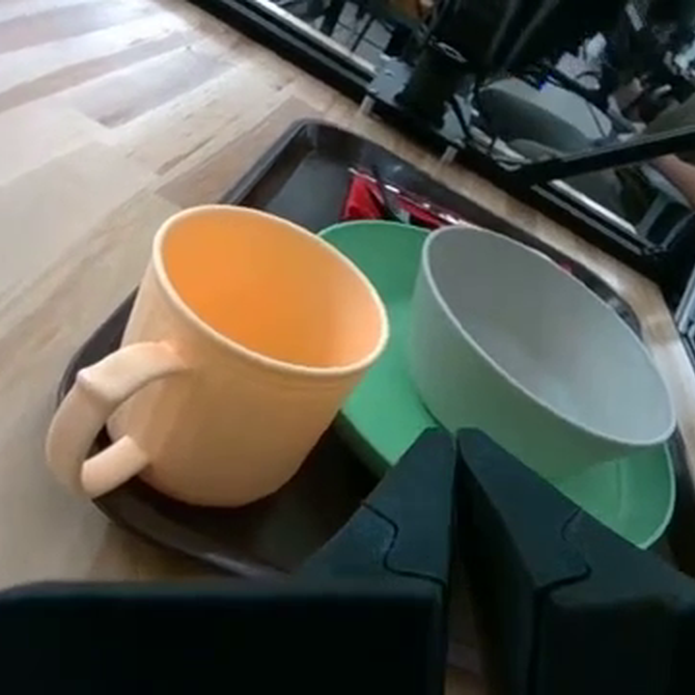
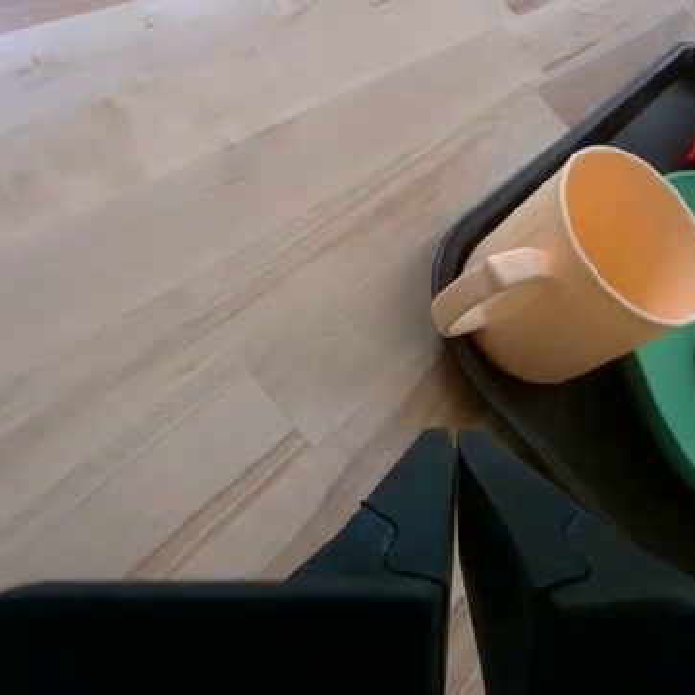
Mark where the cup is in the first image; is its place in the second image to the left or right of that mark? right
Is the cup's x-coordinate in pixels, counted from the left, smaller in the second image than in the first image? no
